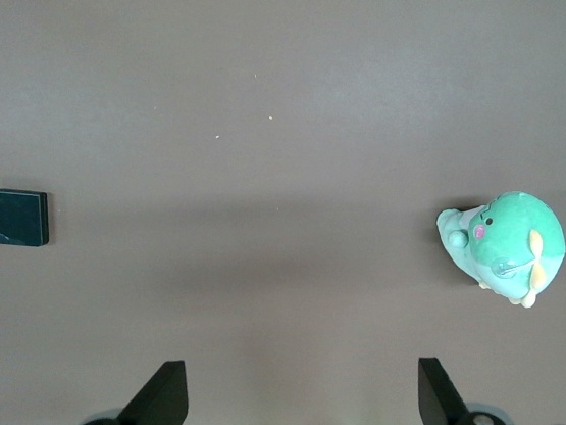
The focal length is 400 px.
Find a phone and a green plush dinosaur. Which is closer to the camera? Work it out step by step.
Phone: pixel (22, 218), depth ≈ 58.7 cm
Green plush dinosaur: pixel (507, 245), depth ≈ 42.9 cm
Comparison: 42.9 < 58.7
Closer to the camera: green plush dinosaur
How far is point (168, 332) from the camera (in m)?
0.643
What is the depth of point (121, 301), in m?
0.633
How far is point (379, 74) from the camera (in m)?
0.555
